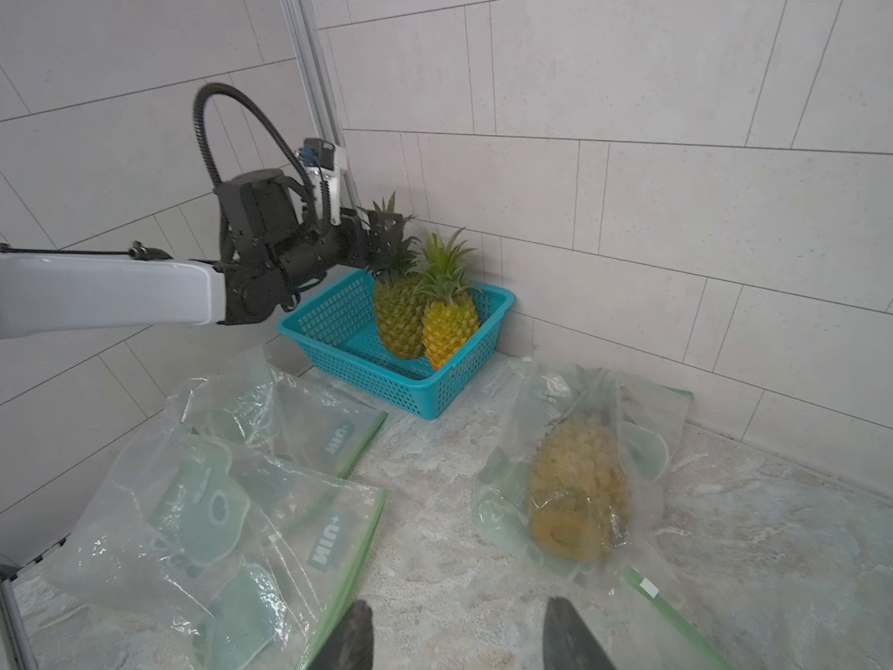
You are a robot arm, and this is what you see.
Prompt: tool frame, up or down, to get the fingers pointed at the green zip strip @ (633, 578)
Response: down

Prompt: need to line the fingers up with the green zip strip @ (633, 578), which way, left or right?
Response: right

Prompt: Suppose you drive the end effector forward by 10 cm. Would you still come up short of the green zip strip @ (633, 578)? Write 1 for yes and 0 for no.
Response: 1

